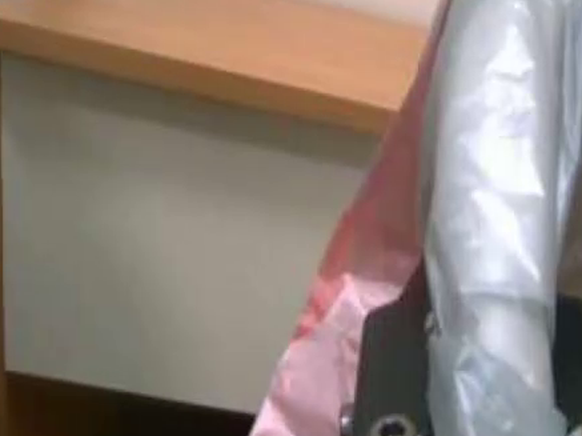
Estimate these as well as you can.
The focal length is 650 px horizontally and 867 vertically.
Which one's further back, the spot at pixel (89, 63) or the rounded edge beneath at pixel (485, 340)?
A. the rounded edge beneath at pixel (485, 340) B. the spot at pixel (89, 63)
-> B.
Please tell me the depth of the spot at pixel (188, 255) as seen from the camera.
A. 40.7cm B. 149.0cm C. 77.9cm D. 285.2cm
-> A.
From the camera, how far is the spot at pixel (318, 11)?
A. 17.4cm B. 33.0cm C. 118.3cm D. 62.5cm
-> D.
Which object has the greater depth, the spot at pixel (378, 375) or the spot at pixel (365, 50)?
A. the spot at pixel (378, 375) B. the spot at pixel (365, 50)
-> B.
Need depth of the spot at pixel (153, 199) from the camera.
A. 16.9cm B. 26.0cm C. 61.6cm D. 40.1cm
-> D.
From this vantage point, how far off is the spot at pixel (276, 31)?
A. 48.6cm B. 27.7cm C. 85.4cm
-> A.
